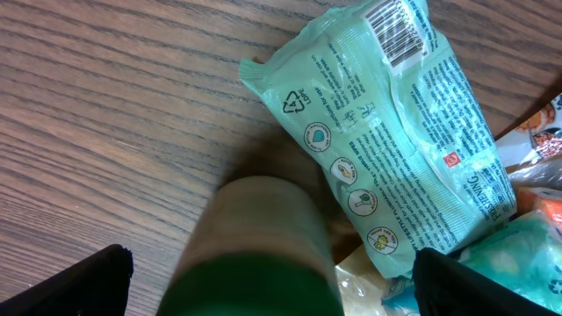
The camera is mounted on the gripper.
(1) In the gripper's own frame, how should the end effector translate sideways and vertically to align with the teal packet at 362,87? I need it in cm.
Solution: right 3.3 and up 4.9
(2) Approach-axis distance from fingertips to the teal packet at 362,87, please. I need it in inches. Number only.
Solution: 1.7
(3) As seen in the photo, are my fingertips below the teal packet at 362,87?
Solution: yes
